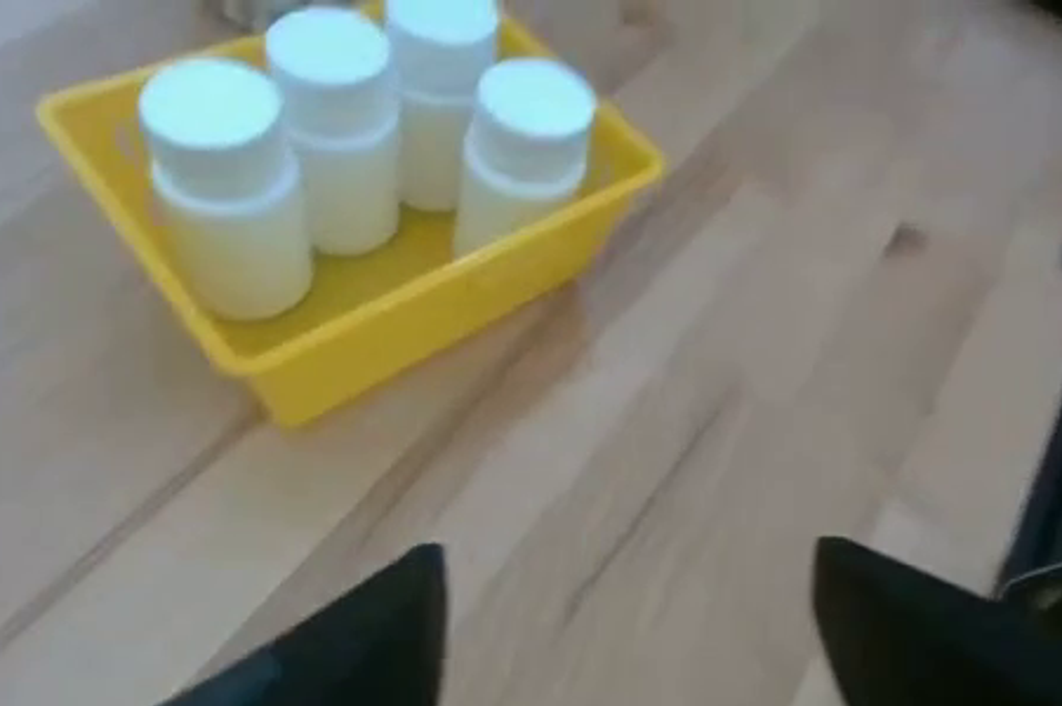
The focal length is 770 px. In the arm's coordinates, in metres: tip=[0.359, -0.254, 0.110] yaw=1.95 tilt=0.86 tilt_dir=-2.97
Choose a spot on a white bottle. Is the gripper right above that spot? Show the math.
White bottle: pixel (227, 177)
Spot straight below the gripper: (492, 692)
Offset right in the image ≈ -0.087 m
Offset up in the image ≈ 0.121 m
Image right, in the arm's axes = (cos(yaw), sin(yaw)) = (cos(1.95), sin(1.95)) = (-0.370, 0.929)
Image up, in the arm's axes = (-sin(yaw), cos(yaw)) = (-0.929, -0.370)
Move = offset right × image right + offset up × image up = -0.087 × (-0.370, 0.929) + 0.121 × (-0.929, -0.370) = (-0.080, -0.126) m
Target = tip + move = (0.359, -0.254) + (-0.080, -0.126) = (0.279, -0.380) m
Distance to move = √((-0.080)² + (-0.126)²) = 0.149 m
Lined up (within 0.02 m)? 0.149 ≥ 0.02, so no
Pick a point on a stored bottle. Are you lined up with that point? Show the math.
Stored bottle: pixel (535, 97)
Spot straight below the gripper: (492, 692)
Offset right in the image ≈ -0.005 m (measured in the arm's xy plane; from this camera angle, the point appears right of the landing spot)
Offset up in the image ≈ 0.157 m
Image right, in the arm's axes = (cos(yaw), sin(yaw)) = (cos(1.95), sin(1.95)) = (-0.370, 0.929)
Image up, in the arm's axes = (-sin(yaw), cos(yaw)) = (-0.929, -0.370)
Move = offset right × image right + offset up × image up = -0.005 × (-0.370, 0.929) + 0.157 × (-0.929, -0.370) = (-0.144, -0.063) m
Target = tip + move = (0.359, -0.254) + (-0.144, -0.063) = (0.215, -0.317) m
Distance to move = √((-0.144)² + (-0.063)²) = 0.157 m
Lined up (within 0.02 m)? 0.157 ≥ 0.02, so no
